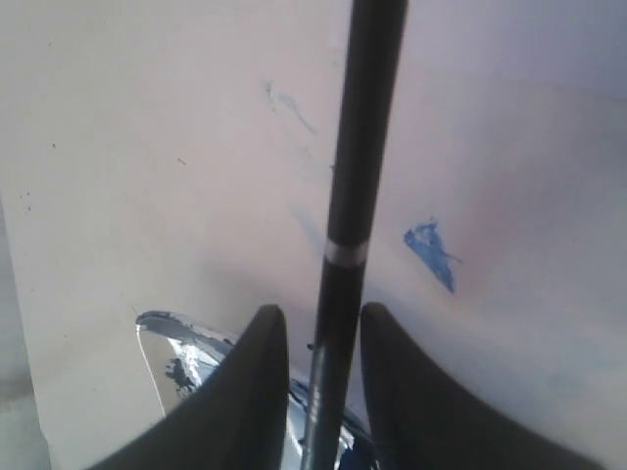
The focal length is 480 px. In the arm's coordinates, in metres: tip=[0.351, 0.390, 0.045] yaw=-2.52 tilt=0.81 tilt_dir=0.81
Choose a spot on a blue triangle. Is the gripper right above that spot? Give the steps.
Blue triangle: pixel (430, 253)
Spot straight below the gripper: (409, 285)
Error right in the image ≈ 0.004 m
Error up in the image ≈ 0.013 m
Image right, in the arm's axes = (cos(yaw), sin(yaw)) = (cos(-2.52), sin(-2.52)) = (-0.813, -0.582)
Image up, in the arm's axes = (-sin(yaw), cos(yaw)) = (0.582, -0.813)
Move = error right · image right + error up · image up = 0.004 · (-0.813, -0.582) + 0.013 · (0.582, -0.813) = (0.004, -0.013) m
Goal = tip + move = (0.351, 0.390) + (0.004, -0.013) = (0.355, 0.377) m
Distance to move = √(0.004² + (-0.013)²) = 0.014 m
Lined up (within 0.02 m)? 0.014 < 0.02, so yes
